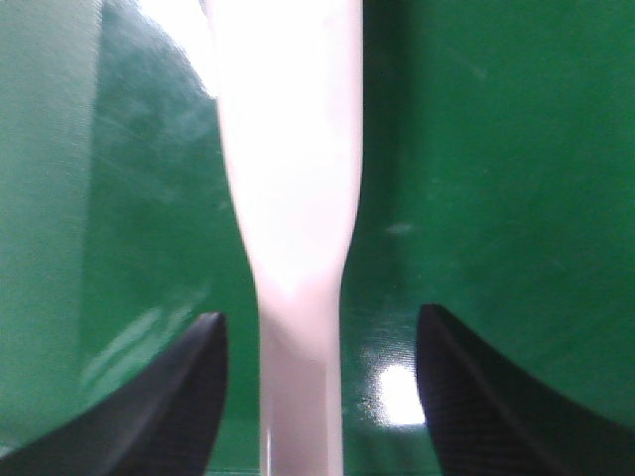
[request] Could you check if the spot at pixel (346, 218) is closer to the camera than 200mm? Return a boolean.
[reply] True
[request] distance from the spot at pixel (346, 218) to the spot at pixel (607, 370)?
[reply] 156mm.
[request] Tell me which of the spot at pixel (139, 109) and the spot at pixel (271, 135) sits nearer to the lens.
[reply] The spot at pixel (271, 135).
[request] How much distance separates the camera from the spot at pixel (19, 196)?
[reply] 202mm.
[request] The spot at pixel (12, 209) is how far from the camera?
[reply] 204mm.
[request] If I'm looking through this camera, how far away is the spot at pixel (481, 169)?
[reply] 191mm.
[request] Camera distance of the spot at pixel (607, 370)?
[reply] 213mm.
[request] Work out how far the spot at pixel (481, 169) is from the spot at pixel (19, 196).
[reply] 186mm.
